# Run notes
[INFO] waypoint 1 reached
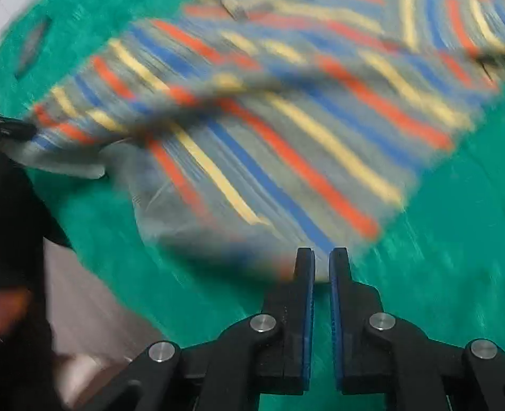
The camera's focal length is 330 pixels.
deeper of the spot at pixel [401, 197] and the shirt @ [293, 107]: the shirt @ [293, 107]
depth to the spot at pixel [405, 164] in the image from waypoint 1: 19.8 cm
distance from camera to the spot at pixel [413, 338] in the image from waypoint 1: 6.8 cm
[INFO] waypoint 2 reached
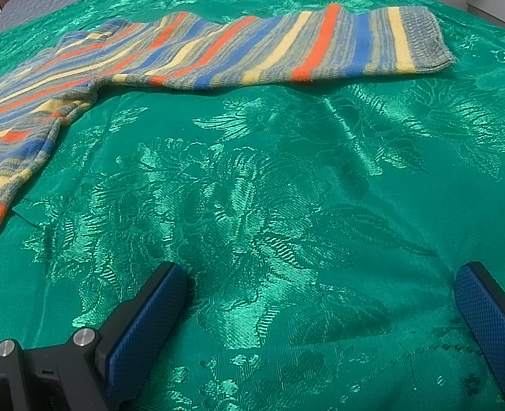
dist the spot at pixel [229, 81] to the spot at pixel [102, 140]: 7.8 cm
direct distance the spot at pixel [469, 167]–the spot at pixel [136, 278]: 13.2 cm
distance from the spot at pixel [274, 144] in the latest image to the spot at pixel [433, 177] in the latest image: 6.7 cm
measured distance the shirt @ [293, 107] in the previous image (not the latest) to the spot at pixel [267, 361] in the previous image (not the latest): 19.8 cm
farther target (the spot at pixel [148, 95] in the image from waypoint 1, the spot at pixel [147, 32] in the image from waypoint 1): the spot at pixel [147, 32] in the image from waypoint 1
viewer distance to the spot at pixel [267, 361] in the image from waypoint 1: 7.4 cm
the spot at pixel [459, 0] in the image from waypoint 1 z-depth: 24.7 cm
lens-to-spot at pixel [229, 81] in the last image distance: 17.6 cm
